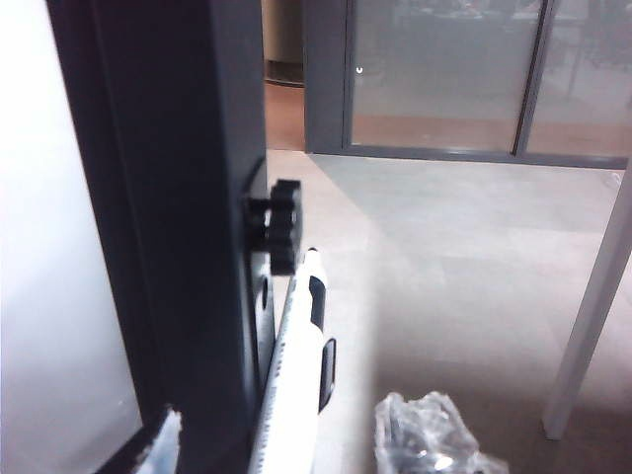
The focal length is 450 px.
Prompt: Of the two, the dark frame post at (188,227) and point (499,185), which one is farther back? Format: JSON
Response: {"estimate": "point (499,185)"}

Prompt: Of the two, the black knob at (283,225) and the marker pen at (304,370), which one is farther back? Format: JSON
Response: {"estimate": "marker pen"}

Prompt: Of the two, the white table leg at (592,316) and point (482,242), which one is farther back? Format: JSON
Response: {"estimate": "point (482,242)"}

Prompt: Of the two, point (297,33) and point (491,355), which one is farther back? Format: JSON
Response: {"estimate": "point (297,33)"}

